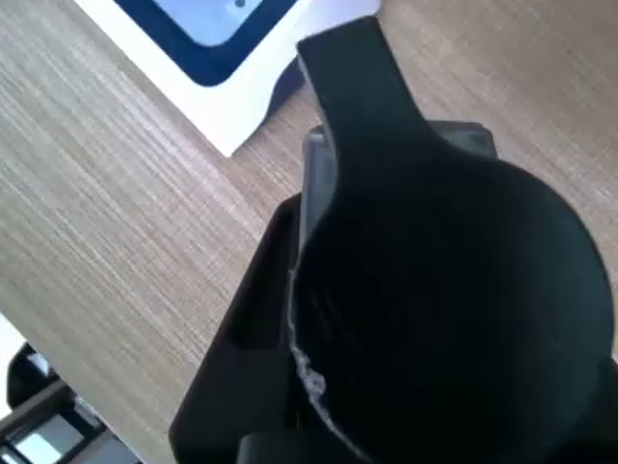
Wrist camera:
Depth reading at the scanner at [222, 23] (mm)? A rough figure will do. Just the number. 170
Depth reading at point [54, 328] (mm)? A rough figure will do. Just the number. 223
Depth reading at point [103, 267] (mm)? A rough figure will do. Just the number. 221
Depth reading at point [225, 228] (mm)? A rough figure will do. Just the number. 218
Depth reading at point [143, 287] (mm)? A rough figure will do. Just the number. 220
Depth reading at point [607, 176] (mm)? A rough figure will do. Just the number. 199
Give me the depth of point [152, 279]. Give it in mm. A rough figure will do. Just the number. 220
